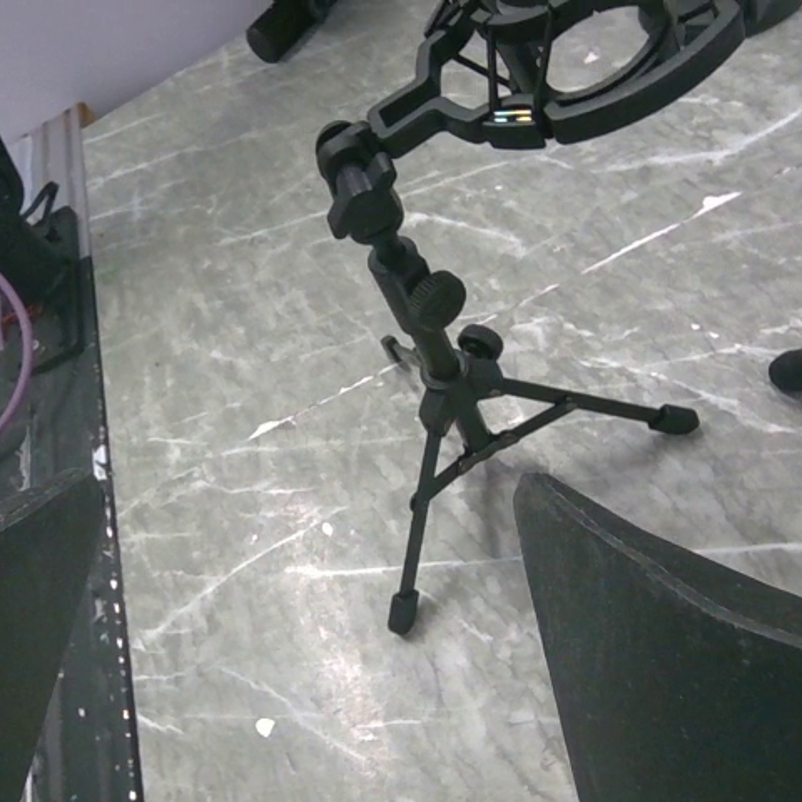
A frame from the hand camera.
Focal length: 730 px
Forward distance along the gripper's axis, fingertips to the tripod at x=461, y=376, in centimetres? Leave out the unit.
13.2
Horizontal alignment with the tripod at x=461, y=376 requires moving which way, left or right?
right
